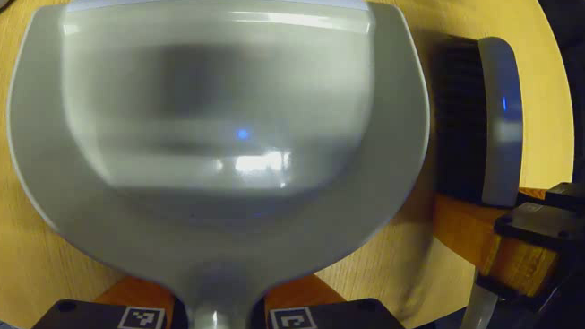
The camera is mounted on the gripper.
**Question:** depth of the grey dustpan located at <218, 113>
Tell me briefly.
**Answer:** Somewhere near 13.5 cm.

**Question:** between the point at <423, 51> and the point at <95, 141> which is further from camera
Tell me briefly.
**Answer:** Looks like the point at <423, 51>.

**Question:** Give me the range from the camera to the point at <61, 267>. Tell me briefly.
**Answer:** Depth: 12.5 cm.

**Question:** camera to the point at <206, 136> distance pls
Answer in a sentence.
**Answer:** I'd say 13.4 cm.

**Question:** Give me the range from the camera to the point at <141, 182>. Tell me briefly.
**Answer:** Looks like 12.6 cm.

